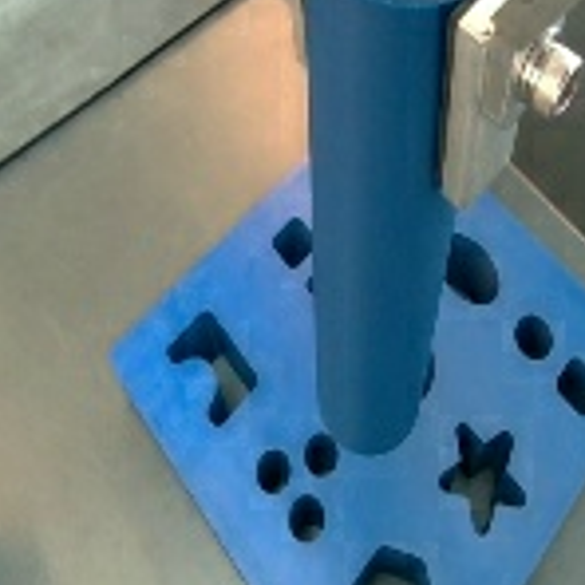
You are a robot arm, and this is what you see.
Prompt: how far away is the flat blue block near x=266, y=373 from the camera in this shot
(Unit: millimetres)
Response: 359

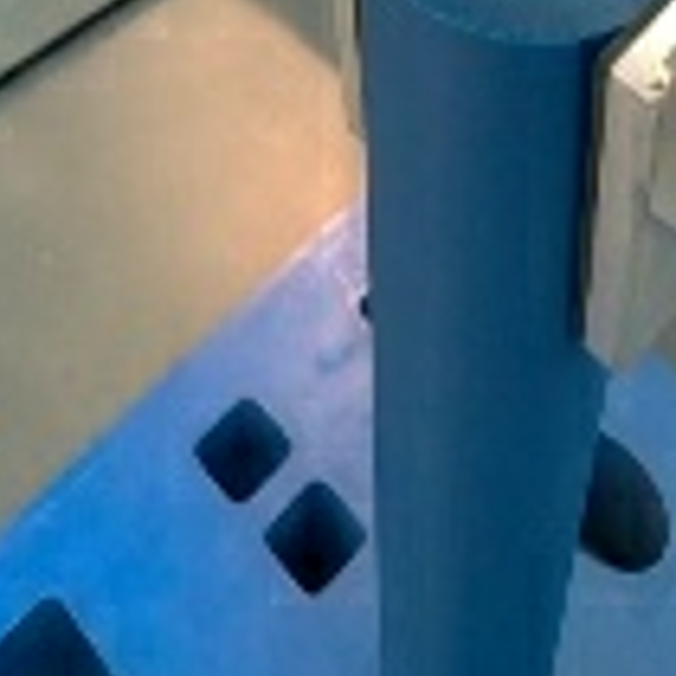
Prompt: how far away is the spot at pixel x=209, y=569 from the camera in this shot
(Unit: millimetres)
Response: 289

